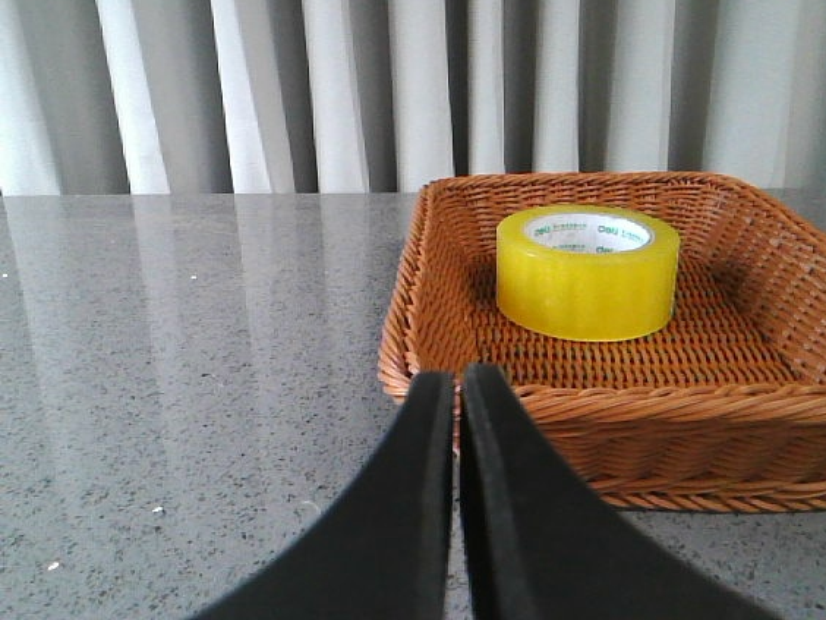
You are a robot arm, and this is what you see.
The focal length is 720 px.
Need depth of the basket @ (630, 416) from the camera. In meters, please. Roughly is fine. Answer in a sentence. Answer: Measured from the camera, the basket @ (630, 416) is 0.26 meters away.
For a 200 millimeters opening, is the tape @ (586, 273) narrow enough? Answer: Yes.
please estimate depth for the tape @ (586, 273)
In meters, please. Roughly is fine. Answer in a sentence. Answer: The camera is separated from the tape @ (586, 273) by 0.40 meters.
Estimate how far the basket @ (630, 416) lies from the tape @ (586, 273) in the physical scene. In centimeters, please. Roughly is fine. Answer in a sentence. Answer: The distance separating the tape @ (586, 273) and the basket @ (630, 416) is roughly 15 centimeters.
